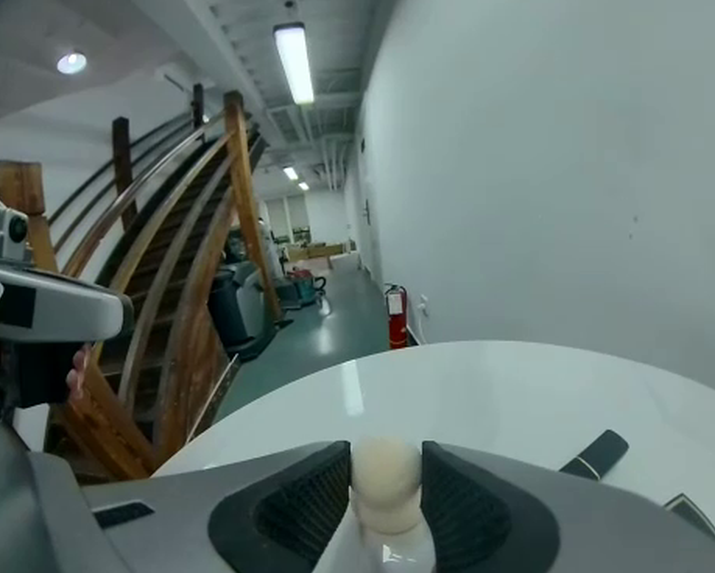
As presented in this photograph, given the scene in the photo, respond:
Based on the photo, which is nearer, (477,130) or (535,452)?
(535,452)

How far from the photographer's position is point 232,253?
2.535 m

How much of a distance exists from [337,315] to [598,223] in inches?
93.92

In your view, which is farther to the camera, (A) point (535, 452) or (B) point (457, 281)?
(B) point (457, 281)

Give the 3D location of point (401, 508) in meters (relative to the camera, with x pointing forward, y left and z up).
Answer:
(0.084, -0.019, -0.108)

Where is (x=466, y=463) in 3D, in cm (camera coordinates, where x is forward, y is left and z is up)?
(6.8, -4.1, -6.7)

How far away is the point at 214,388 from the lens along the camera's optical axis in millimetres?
1309

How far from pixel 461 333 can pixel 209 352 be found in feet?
4.882

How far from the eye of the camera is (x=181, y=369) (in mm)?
1069

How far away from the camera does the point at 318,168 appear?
3.919 metres

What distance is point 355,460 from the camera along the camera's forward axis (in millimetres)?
93

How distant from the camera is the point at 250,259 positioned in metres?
2.399

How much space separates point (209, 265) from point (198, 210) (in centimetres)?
40.3

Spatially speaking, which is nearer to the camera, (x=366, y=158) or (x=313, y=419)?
(x=313, y=419)

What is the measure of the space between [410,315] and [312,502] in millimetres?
1662

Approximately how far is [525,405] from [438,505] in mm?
136

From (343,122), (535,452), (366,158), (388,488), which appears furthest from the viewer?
(343,122)

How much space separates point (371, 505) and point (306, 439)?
3.78 inches

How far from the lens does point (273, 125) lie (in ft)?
10.000

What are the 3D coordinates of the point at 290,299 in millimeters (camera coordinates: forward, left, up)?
(2850, 811, -149)

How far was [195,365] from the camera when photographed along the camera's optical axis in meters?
1.199

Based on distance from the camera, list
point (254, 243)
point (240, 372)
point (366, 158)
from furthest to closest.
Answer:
point (366, 158), point (254, 243), point (240, 372)

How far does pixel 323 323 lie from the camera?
2413mm
